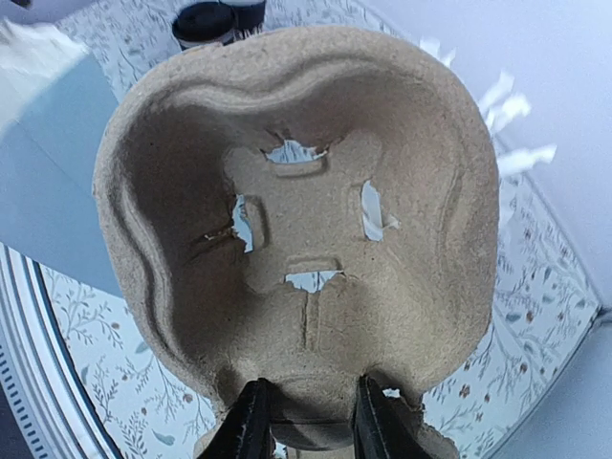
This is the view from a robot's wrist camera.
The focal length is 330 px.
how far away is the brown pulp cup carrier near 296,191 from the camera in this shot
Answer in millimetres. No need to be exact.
107 mm
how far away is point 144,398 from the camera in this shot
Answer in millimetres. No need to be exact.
298 mm
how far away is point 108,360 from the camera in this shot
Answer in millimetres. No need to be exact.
306 mm
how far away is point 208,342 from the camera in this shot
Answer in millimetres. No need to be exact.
98 mm
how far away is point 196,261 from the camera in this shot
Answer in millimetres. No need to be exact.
97 mm
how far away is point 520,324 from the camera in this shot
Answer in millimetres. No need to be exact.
375 mm
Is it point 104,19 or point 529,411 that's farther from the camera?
point 104,19
